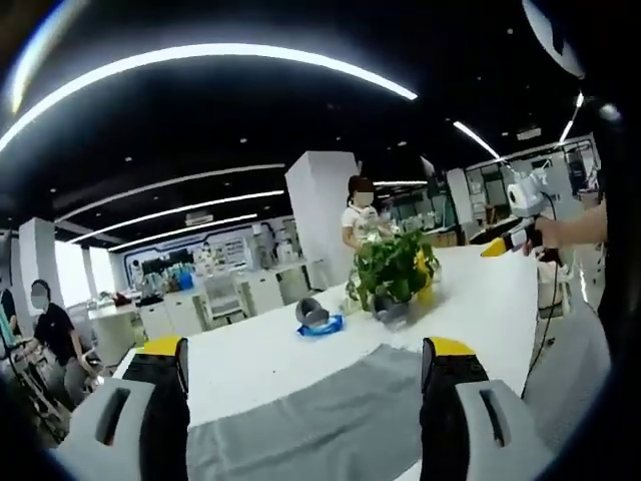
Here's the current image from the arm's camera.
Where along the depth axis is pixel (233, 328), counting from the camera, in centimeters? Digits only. 97.4
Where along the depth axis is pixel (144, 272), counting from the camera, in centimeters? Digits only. 444.0
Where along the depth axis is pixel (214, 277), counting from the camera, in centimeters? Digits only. 254.3
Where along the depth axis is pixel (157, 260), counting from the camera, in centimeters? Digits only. 465.7
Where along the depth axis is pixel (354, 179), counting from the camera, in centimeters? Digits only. 186.1
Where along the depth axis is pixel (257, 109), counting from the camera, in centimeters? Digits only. 234.8
